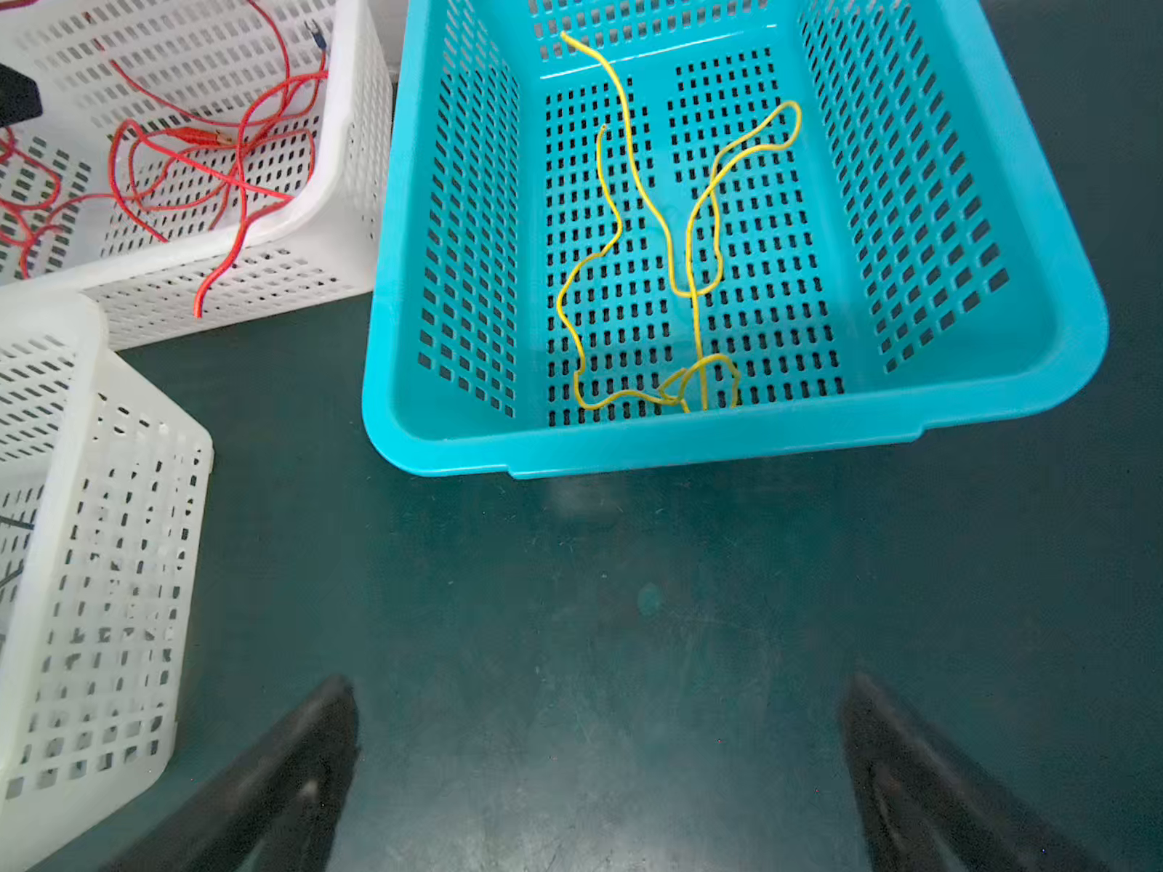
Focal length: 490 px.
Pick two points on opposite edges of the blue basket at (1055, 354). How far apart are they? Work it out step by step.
Actual size: about 26.4 cm
Edges: (381, 239), (1079, 239)
Size in the image = 1079 - 381 = 698 px
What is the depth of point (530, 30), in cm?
35.1
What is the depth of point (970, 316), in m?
0.196
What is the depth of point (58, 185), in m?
0.402
